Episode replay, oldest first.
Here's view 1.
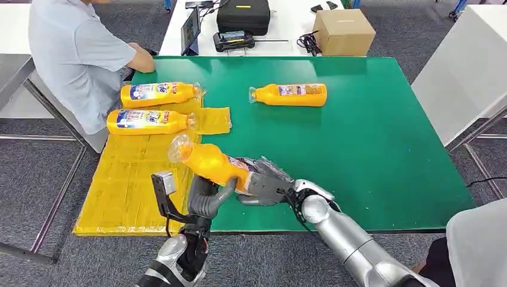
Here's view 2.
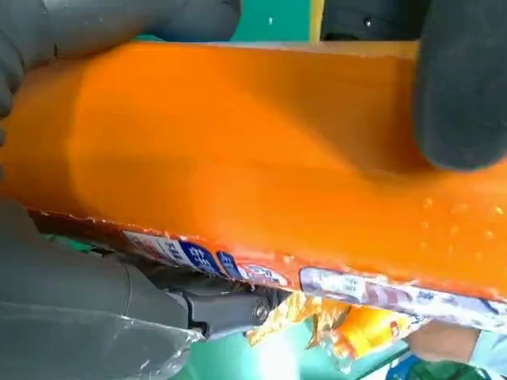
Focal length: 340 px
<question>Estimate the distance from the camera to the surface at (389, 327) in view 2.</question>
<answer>490 millimeters</answer>
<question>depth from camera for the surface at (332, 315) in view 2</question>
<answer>509 millimeters</answer>
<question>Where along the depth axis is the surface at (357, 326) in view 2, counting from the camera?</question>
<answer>498 millimeters</answer>
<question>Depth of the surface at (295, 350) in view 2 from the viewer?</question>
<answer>528 millimeters</answer>
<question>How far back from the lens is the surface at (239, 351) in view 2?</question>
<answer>460 millimeters</answer>
